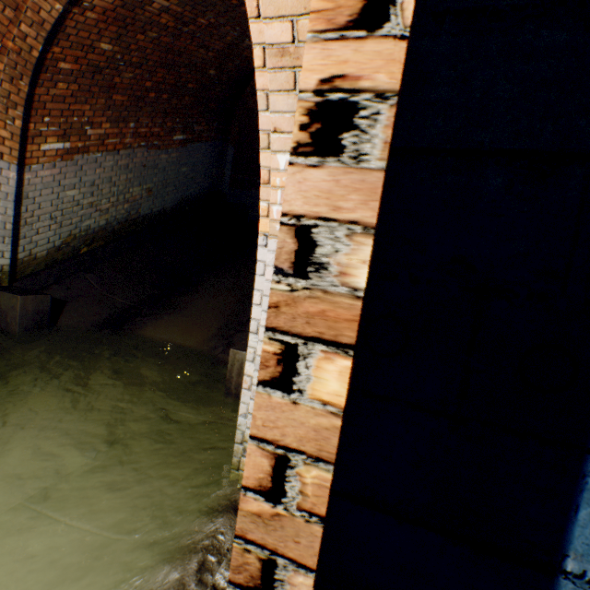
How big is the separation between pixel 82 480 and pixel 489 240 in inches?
102

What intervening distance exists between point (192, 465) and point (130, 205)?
5.27 metres

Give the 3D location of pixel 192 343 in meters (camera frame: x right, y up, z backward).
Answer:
(-1.38, -0.65, -3.96)

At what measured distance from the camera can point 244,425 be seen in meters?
1.72

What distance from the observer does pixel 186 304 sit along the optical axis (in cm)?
479

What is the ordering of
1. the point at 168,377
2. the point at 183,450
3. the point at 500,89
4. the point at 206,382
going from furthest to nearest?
1. the point at 168,377
2. the point at 206,382
3. the point at 183,450
4. the point at 500,89

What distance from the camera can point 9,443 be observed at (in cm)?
232

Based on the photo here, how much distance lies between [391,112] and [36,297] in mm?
4527

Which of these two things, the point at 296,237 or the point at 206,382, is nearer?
the point at 296,237

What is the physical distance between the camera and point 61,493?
1.80 metres

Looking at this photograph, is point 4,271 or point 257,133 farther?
point 257,133

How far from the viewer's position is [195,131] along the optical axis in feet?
23.1

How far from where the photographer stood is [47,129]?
4.16 meters

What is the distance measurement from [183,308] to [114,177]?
9.21 feet

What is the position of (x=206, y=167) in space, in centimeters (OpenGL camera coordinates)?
(-230, 334, -771)

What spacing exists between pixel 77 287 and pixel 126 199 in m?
1.98

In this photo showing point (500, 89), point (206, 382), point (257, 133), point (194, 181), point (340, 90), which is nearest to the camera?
point (340, 90)

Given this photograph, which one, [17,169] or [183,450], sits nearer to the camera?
[183,450]

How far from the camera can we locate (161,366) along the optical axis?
3.59m

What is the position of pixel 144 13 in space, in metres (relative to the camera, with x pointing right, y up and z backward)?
(-2.22, 4.15, -4.35)

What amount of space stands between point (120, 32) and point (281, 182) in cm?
513

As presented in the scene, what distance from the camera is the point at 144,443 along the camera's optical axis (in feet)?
7.72

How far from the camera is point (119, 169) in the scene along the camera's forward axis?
211 inches
